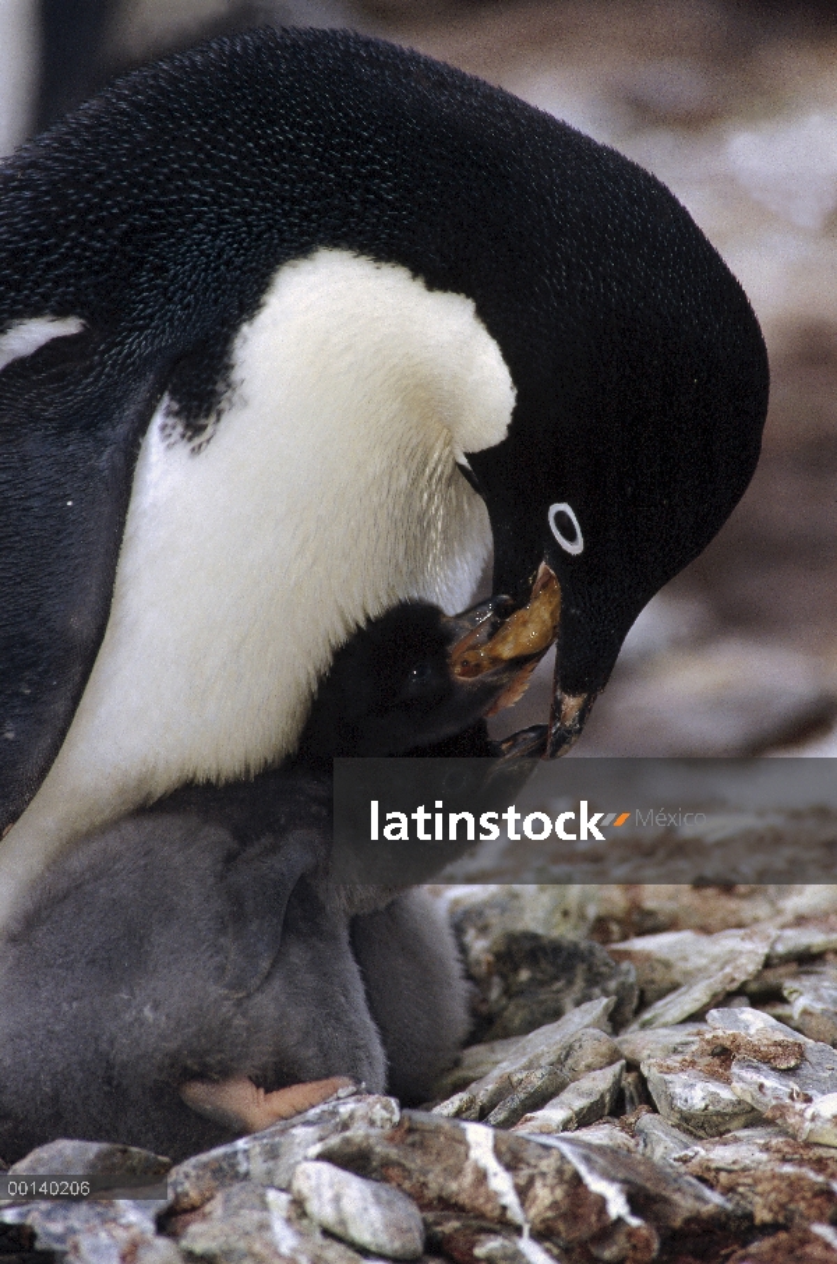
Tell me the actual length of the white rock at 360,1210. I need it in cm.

4.3cm.

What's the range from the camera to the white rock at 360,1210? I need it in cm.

61.2cm.

